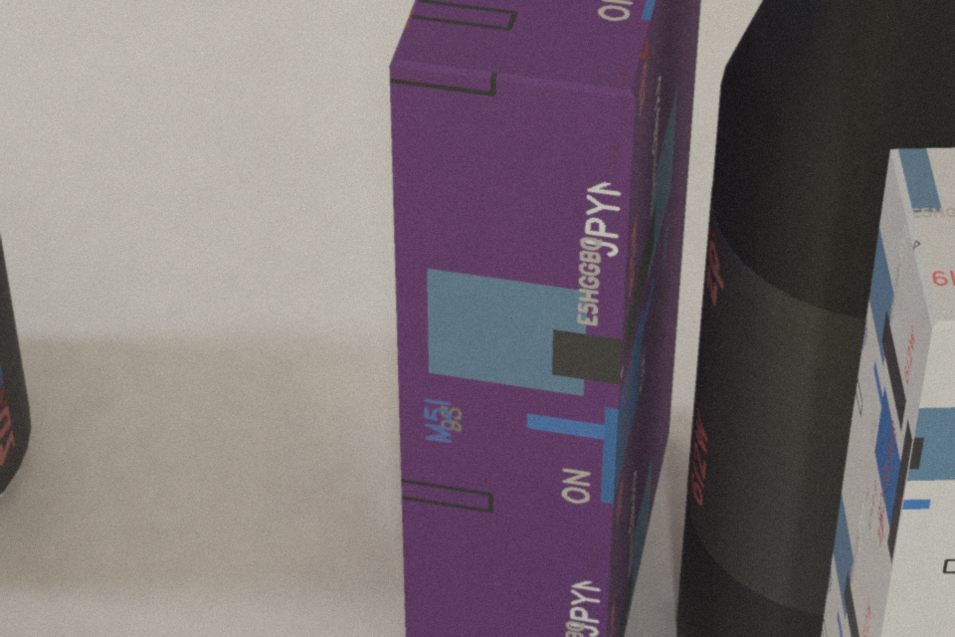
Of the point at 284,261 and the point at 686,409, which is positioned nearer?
the point at 686,409

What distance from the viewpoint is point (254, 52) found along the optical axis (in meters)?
0.666

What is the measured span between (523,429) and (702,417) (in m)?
0.042

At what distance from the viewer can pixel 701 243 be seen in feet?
2.003

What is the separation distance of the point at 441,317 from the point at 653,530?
128 millimetres

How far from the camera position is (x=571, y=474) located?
45.0 centimetres

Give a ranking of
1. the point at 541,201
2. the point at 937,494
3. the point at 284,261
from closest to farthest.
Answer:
1. the point at 937,494
2. the point at 541,201
3. the point at 284,261

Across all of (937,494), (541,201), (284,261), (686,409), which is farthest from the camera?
(284,261)

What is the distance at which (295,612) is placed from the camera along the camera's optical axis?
0.526m

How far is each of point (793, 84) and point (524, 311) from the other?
59 millimetres

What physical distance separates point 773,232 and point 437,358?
6.2cm

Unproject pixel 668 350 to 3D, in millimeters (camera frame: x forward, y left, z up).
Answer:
(526, -39, -7)

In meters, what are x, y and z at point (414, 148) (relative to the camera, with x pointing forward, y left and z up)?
(0.407, 0.010, 0.027)

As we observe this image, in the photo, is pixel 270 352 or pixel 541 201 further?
pixel 270 352

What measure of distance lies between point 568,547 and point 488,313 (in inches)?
2.25

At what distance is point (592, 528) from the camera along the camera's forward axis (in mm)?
458

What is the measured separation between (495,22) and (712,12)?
0.284m

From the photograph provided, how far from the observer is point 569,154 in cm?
40.1

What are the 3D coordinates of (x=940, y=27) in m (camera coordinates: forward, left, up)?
(0.394, -0.071, 0.045)

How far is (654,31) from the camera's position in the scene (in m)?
0.405

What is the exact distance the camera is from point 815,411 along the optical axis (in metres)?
0.439

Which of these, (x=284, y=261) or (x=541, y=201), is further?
(x=284, y=261)

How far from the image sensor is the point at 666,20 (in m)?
0.421
